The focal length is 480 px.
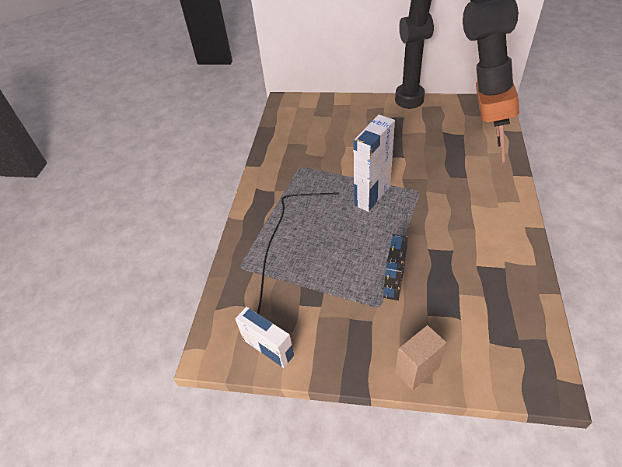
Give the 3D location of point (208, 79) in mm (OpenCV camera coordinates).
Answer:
(-571, -862, 2664)

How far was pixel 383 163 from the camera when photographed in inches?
38.12

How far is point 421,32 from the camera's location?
109.3cm

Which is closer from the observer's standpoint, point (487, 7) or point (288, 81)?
point (487, 7)

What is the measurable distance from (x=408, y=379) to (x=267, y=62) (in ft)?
2.976

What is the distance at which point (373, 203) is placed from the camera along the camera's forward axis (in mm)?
1014

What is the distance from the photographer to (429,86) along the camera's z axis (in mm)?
1264

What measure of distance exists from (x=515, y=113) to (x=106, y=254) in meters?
1.596

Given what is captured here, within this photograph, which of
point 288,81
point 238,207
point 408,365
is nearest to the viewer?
point 408,365

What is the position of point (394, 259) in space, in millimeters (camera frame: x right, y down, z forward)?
(142, 44, 812)

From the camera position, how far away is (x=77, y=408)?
1464mm

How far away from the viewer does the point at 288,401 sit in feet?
4.690

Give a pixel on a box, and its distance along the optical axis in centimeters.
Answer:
[372, 162], 91.9 centimeters

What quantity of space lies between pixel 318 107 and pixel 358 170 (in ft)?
1.309

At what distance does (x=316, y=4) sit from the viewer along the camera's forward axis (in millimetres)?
1140

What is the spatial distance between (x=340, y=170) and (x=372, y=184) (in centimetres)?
16.0

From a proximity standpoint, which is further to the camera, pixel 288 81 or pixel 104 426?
pixel 104 426

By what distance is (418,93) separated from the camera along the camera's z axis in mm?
1221
